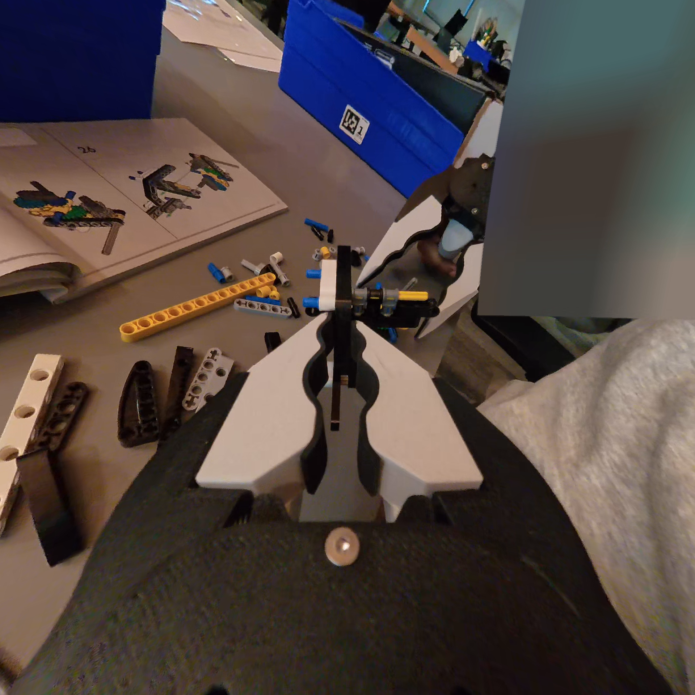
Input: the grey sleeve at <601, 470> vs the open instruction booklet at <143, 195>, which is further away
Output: the open instruction booklet
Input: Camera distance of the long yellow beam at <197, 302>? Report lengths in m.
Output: 0.18 metres
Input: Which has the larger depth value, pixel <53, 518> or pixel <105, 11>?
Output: pixel <105, 11>
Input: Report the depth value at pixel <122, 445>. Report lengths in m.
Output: 0.13 metres
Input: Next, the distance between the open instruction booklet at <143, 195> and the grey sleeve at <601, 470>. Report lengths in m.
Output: 0.35 metres
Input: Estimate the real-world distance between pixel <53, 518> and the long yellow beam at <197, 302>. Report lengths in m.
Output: 0.12 metres
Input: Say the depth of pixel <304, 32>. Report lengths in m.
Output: 0.37 metres
